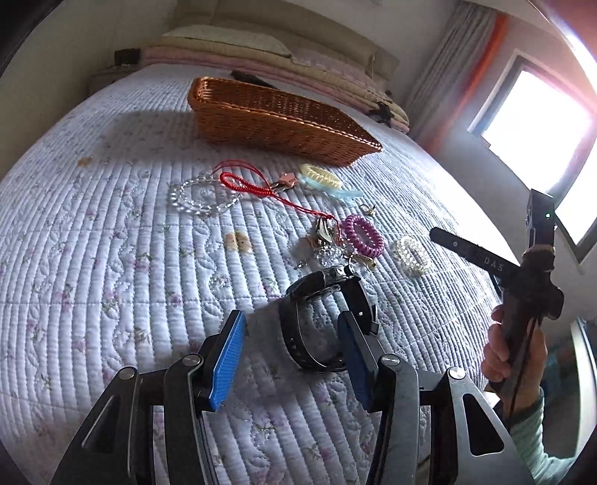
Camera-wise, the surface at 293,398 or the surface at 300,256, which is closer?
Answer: The surface at 293,398
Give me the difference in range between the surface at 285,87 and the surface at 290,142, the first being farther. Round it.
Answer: Around 22 inches
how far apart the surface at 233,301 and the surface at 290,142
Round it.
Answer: Around 9 inches
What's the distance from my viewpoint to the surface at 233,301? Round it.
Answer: Around 6 inches
